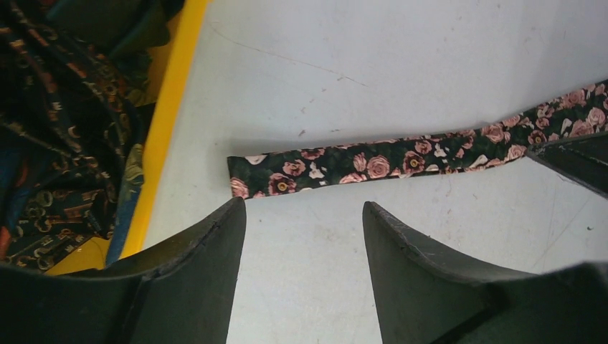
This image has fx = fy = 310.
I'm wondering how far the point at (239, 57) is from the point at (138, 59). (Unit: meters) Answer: 0.076 m.
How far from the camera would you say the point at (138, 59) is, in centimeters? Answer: 21.2 cm.
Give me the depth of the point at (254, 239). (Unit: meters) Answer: 0.259 m.
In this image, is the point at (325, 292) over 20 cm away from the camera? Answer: Yes.
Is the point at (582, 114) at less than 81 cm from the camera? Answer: Yes.
